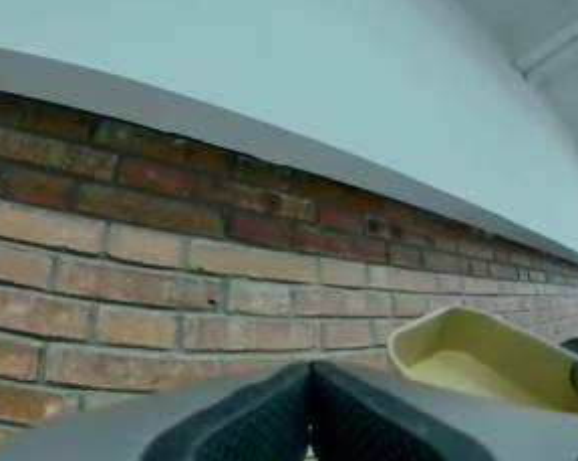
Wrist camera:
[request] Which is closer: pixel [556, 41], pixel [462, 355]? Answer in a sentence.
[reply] The closer one is pixel [462, 355].
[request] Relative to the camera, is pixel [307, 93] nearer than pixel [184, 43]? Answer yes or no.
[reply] No
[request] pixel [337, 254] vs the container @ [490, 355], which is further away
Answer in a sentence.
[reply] Pixel [337, 254] is further away.
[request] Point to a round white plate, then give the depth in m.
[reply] I don't see a round white plate.
